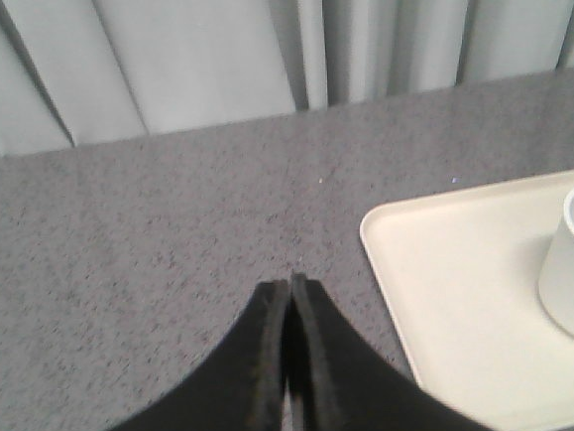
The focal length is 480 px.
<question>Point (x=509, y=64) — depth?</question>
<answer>25.1 in</answer>
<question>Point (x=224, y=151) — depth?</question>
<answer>22.5 in</answer>
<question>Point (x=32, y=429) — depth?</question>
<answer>13.8 in</answer>
